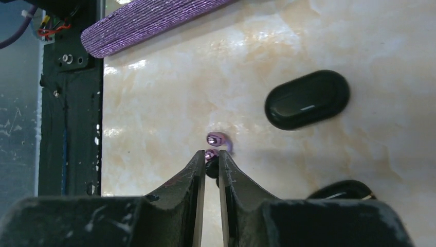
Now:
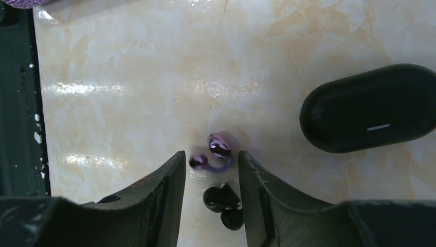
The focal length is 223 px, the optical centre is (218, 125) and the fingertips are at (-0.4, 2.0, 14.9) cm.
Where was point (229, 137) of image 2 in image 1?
[222, 130]
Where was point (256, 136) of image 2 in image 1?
[240, 126]
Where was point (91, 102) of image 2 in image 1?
[134, 113]
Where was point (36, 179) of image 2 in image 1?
[92, 172]
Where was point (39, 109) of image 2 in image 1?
[99, 121]
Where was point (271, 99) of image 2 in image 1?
[248, 101]
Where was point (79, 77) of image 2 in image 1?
[127, 97]
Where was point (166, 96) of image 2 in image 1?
[183, 105]
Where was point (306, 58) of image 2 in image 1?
[269, 73]
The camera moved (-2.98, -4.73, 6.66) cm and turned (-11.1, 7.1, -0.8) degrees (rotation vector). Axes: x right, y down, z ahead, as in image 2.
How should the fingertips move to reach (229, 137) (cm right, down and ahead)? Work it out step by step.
In image 1: (222, 130)
Lens distortion: small
Without the rotation = (222, 130) rotated by (11.1, -7.1, 0.8) degrees = (194, 86)
Disparity in y = 86 - 137 = -51 px
Pixels from centre = 86 - 125 = -39 px
Depth = (focal length * move down - pixels from centre * move ahead) / disparity = (223 * (-4.73) - (-39) * 6.66) / (-51) = (-1054.79 - (-259.74)) / (-51) = -795.05 / (-51) = 15.6 cm
Right of the camera = (x - centre x) * depth / focal length = (229 - 218) * 15.6 / 223 = 0.8 cm
Down from the camera = (y - centre y) * depth / focal length = (137 - 125) * 15.6 / 223 = 0.8 cm
Offset = (right, down, depth) - fingertips = (0.8, 0.8, 15.6) - (-0.4, 2.0, 14.9) = (1.2, -1.2, 0.7) cm
Is that point where the fingertips would close? maybe
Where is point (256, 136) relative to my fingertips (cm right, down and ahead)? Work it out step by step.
In image 1: (240, 126)
Lens distortion: small
Without the rotation = (240, 126) rotated by (11.1, -7.1, 0.8) degrees = (213, 82)
Disparity in y = 82 - 136 = -54 px
Pixels from centre = 82 - 125 = -43 px
Depth = (focal length * move down - pixels from centre * move ahead) / disparity = (223 * (-4.73) - (-43) * 6.66) / (-54) = (-1054.79 - (-286.38)) / (-54) = -768.41 / (-54) = 14.2 cm
Right of the camera = (x - centre x) * depth / focal length = (256 - 218) * 14.2 / 223 = 2.4 cm
Down from the camera = (y - centre y) * depth / focal length = (136 - 125) * 14.2 / 223 = 0.7 cm
Offset = (right, down, depth) - fingertips = (2.4, 0.7, 14.2) - (-0.4, 2.0, 14.9) = (2.8, -1.3, -0.7) cm
Is that point where the fingertips would close? maybe
